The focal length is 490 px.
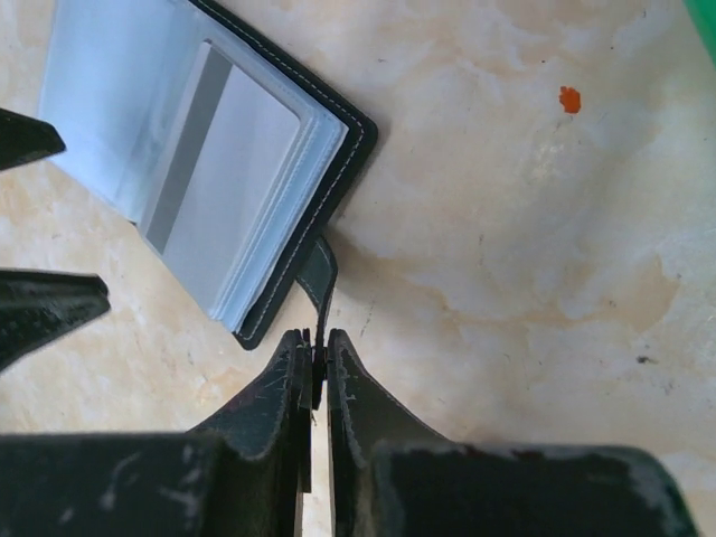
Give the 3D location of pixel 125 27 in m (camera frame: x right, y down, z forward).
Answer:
(-0.095, -0.098, 0.191)

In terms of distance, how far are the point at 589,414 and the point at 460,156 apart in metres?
0.08

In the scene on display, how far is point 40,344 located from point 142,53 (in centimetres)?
12.1

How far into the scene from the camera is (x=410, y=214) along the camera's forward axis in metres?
0.16

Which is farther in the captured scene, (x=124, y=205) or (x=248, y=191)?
(x=124, y=205)

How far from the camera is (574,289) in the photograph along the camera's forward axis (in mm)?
137

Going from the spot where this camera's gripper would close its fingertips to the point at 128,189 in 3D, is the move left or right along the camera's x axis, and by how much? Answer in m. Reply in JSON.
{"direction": "left", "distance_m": 0.090}

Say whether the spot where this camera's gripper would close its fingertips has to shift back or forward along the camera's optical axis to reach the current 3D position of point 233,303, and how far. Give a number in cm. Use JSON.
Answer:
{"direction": "forward", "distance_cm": 4.0}

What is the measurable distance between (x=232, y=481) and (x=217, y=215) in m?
0.15

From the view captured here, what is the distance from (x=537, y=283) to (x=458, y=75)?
0.209 feet

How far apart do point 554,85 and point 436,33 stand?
3.7 centimetres

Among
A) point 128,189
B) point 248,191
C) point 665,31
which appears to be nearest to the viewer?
point 665,31

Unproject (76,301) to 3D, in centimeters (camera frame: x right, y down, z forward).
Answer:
(-7.9, 0.9, 13.1)

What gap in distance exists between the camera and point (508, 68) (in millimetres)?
133

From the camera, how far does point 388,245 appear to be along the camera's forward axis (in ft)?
0.53

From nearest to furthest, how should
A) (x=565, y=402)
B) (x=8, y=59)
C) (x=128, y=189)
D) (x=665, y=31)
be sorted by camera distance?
(x=665, y=31) → (x=565, y=402) → (x=128, y=189) → (x=8, y=59)

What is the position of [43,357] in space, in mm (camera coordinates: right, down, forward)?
(-205, 58, 302)

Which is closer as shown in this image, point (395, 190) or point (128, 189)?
point (395, 190)

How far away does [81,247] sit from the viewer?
25.2cm

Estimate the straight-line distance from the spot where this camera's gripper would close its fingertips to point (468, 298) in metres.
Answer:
0.05

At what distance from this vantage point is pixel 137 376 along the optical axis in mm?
252

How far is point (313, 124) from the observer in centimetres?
15.1

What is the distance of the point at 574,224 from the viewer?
5.26 inches

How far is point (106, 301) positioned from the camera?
14.2 cm

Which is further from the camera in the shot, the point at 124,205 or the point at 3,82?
the point at 3,82

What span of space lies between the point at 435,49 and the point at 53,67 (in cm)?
18.9

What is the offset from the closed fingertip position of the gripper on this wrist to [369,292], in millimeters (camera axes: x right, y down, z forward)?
(16, -13, 21)
